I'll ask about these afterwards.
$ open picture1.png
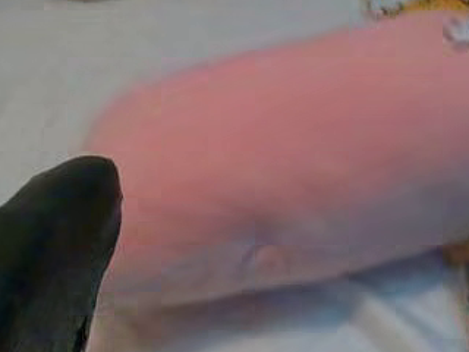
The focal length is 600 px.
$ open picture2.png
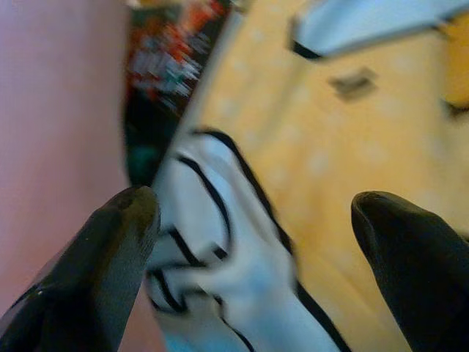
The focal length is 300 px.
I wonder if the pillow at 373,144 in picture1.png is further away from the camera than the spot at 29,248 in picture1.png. Yes.
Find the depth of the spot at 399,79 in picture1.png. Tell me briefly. Close to 14.6 inches.
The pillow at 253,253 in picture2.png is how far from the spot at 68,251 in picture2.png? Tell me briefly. ~4.8 inches
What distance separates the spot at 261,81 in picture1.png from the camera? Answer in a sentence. I'd estimate 15.5 inches.
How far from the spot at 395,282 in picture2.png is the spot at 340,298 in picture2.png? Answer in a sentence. It comes to 2.9 inches.
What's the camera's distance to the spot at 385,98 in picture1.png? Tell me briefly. Depth: 14.2 inches.
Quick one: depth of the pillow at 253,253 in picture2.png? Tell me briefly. Depth: 6.8 inches.
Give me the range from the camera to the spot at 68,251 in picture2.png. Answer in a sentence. Its depth is about 2.5 inches.
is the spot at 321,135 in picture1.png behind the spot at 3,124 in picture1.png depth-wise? No.
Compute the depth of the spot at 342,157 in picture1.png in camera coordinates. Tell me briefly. Maybe 13.6 inches.
